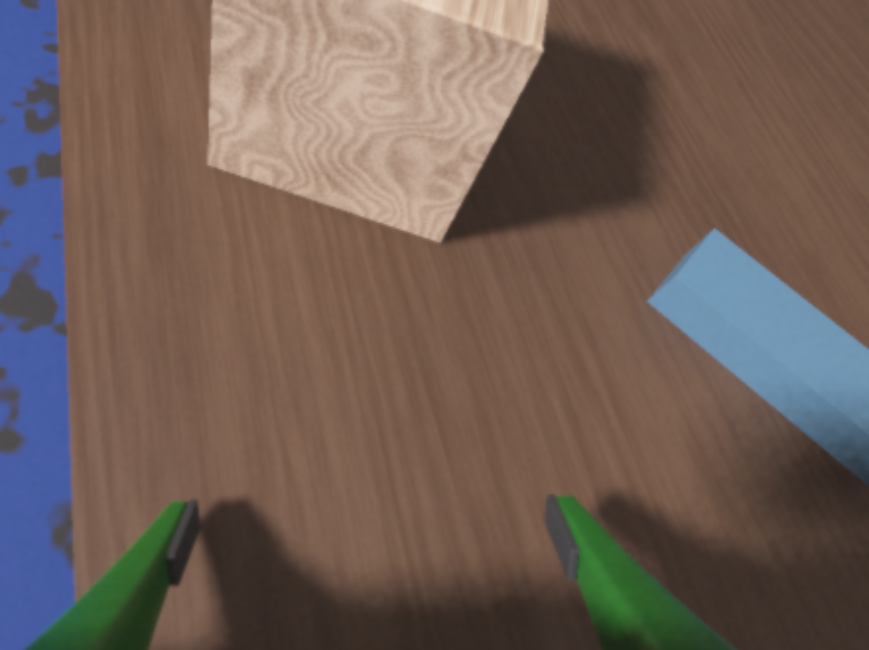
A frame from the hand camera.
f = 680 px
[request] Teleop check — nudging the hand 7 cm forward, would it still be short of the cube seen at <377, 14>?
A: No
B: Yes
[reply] A
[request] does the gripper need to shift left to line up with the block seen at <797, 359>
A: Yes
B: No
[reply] B
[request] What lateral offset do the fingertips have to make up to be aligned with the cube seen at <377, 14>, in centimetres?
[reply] 0.1 cm to the right
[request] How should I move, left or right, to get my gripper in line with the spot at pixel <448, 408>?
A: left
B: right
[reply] B
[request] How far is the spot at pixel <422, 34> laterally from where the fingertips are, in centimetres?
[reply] 0.9 cm to the right
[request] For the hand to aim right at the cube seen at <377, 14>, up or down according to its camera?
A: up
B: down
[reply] A
